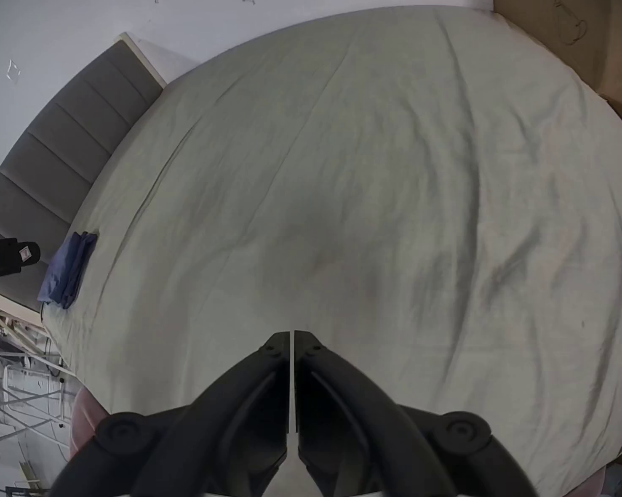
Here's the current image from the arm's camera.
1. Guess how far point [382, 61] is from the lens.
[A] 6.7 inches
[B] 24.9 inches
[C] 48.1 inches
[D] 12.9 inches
D
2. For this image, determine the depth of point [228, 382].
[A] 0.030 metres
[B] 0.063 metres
B
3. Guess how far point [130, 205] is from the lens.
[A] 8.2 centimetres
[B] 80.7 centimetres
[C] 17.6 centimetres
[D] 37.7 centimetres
D
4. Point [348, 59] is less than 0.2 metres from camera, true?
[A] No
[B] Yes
A
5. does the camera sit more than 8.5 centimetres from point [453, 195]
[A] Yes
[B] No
A
